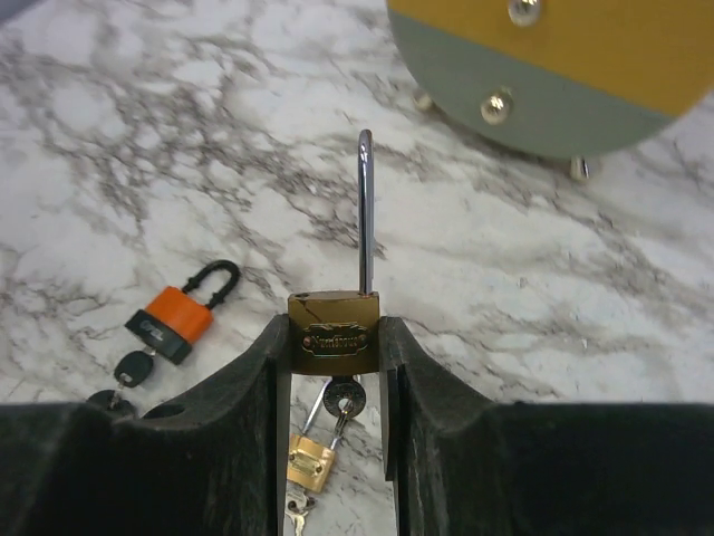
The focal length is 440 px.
What's the range from the camera to the surface at (425, 165), in centimetres?
Answer: Approximately 38.0 cm
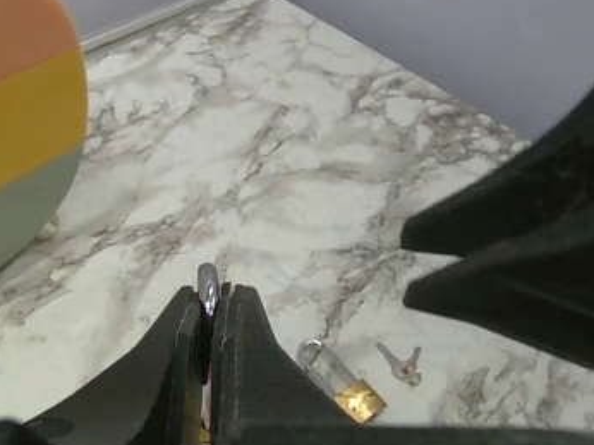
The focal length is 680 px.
What's the range from the camera to the surface at (26, 392), in centimetres?
Answer: Approximately 44.0 cm
